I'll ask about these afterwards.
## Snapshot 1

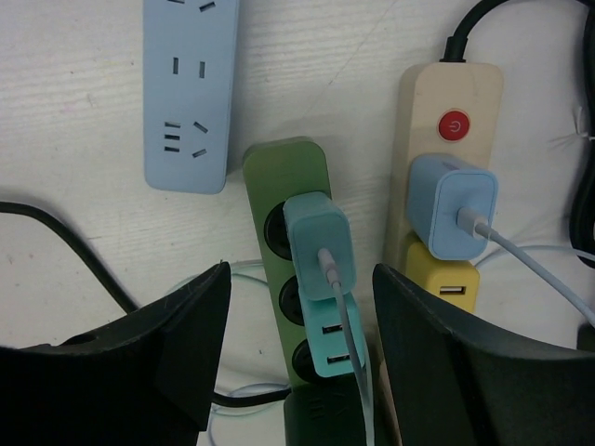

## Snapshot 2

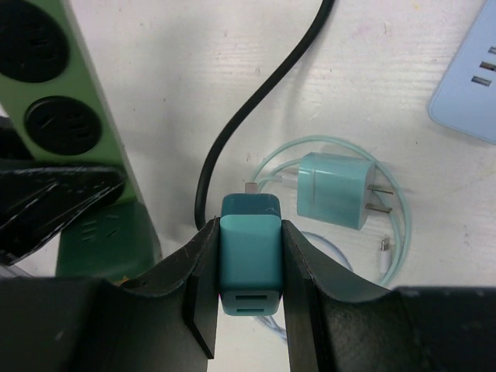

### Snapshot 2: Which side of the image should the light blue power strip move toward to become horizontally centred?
Left

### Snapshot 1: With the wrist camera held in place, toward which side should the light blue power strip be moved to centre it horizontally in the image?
Right

